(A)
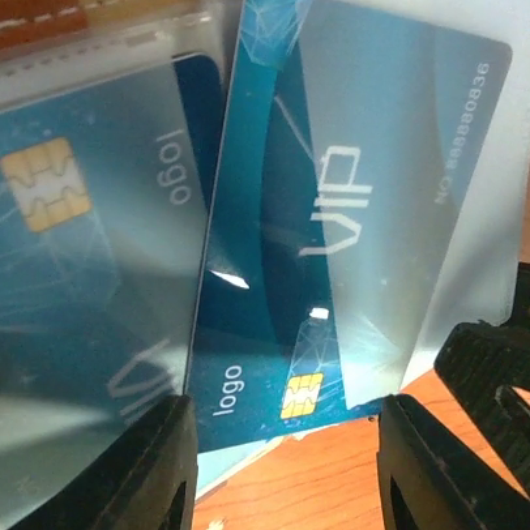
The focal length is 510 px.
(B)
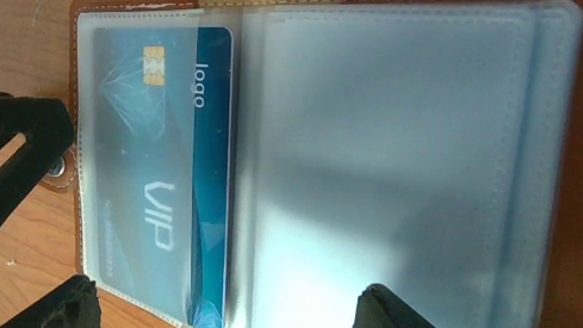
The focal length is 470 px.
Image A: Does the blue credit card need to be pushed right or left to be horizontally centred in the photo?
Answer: left
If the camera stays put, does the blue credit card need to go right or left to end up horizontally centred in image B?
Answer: right
